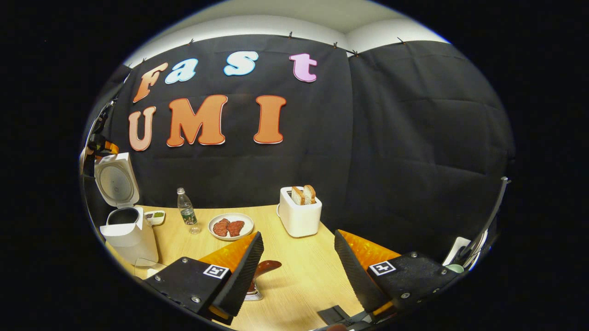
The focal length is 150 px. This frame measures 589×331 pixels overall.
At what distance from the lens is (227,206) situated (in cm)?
77.4

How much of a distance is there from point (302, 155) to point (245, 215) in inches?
18.91

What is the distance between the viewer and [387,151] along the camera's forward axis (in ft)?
2.260

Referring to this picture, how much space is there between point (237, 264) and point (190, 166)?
787 millimetres

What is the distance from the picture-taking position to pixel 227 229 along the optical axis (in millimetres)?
509

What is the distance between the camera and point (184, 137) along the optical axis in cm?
60.5

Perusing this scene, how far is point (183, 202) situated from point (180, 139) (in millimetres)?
419

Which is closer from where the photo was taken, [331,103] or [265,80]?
[265,80]

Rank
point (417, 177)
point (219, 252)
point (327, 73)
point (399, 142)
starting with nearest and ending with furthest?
point (219, 252) < point (417, 177) < point (399, 142) < point (327, 73)

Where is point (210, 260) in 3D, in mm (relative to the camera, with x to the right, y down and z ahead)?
(-65, 79, 77)

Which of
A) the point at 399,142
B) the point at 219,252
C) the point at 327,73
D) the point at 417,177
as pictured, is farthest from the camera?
the point at 327,73

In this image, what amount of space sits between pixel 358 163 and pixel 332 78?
0.663 metres

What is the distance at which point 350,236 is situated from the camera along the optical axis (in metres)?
0.122

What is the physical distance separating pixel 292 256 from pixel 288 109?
2.561 feet

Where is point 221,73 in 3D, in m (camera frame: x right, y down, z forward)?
(-0.409, -0.602, 0.570)

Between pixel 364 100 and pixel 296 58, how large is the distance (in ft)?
1.772

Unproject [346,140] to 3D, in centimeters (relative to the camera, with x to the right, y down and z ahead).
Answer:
(33.6, -21.3, 90.8)

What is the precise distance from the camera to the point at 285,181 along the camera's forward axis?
85.0cm

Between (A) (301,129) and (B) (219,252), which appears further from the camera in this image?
(A) (301,129)

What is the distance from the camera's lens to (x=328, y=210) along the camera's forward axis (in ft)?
3.234

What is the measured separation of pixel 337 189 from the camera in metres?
0.976

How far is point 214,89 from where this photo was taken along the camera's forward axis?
58.9 centimetres

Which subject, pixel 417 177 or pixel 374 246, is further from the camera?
pixel 417 177
